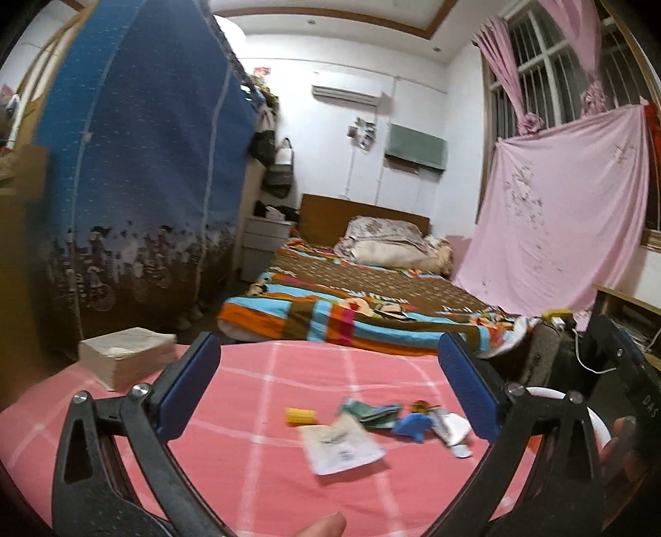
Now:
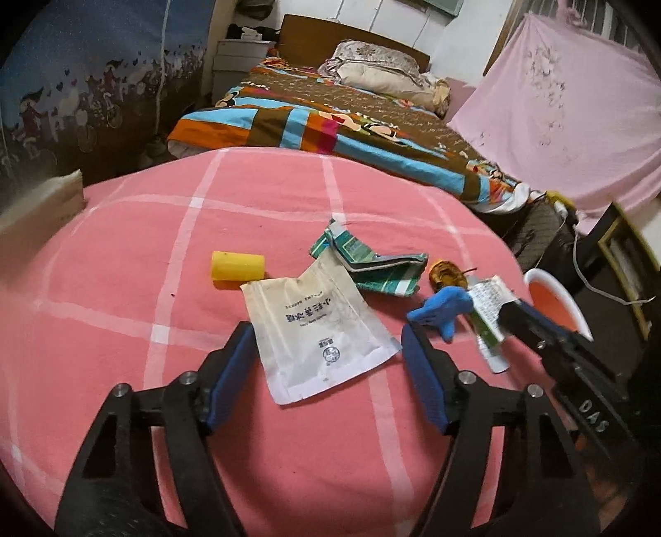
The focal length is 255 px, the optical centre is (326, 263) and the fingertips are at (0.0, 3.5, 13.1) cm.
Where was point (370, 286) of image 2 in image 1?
[370, 426]
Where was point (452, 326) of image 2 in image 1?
[421, 434]
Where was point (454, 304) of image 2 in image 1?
[417, 422]
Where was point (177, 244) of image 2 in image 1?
[260, 400]
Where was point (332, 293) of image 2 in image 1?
[348, 430]
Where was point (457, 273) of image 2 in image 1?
[427, 407]
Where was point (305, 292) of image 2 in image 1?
[333, 430]
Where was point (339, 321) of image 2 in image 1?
[351, 443]
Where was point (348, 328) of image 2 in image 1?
[356, 446]
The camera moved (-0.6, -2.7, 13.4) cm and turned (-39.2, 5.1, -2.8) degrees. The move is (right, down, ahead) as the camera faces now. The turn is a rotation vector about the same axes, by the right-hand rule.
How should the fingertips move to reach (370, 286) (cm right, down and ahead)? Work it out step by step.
Match in image 1: (370, 426)
Lens distortion: too large to triangulate
Depth ≈ 12.9 cm
Right of the camera = (x − centre x) × depth / focal length = (370 − 326) × 12.9 / 255 = 2.2 cm
Down from the camera = (y − centre y) × depth / focal length = (286 − 263) × 12.9 / 255 = 1.2 cm
From the fingertips = (right, down, depth) − fingertips = (2.2, 1.2, 12.9) − (0.0, 3.5, 13.1) = (2.2, -2.3, -0.2) cm
Between the fingers? no
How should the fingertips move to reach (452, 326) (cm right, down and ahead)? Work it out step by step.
Match in image 1: (421, 434)
Lens distortion: too large to triangulate
Depth ≈ 12.9 cm
Right of the camera ≈ 7.2 cm
Down from the camera ≈ 3.6 cm
From the fingertips = (right, down, depth) − fingertips = (7.2, 3.6, 12.9) − (0.0, 3.5, 13.1) = (7.2, 0.1, -0.2) cm
Between the fingers? no
